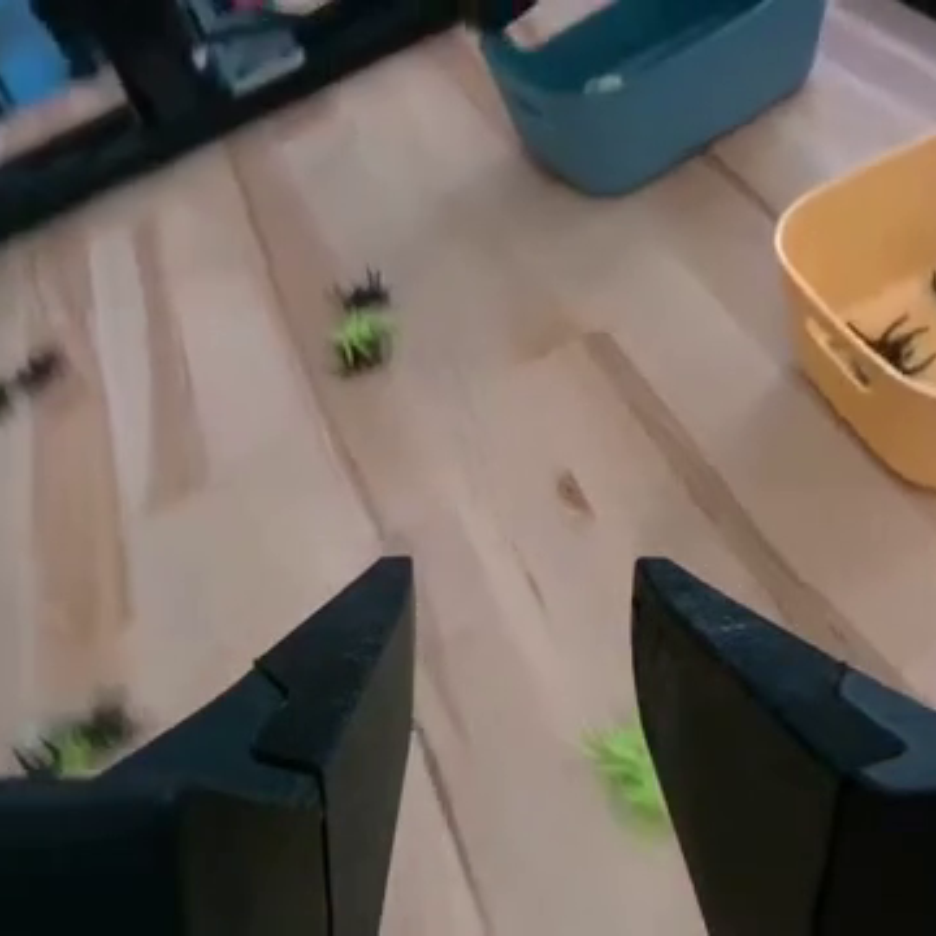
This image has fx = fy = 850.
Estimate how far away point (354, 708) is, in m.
0.067
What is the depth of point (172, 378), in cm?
41.0
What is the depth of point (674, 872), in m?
0.226
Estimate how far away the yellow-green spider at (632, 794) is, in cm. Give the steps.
Physical size ≈ 2.9 cm
Edges: (611, 730), (644, 831)
Size in the image = √((644 − 611)² + (831 − 730)²) = 106 px
Distance from the camera = focal length × physical size / size in the image = 850 × 2.9 / 106 = 23.3 cm
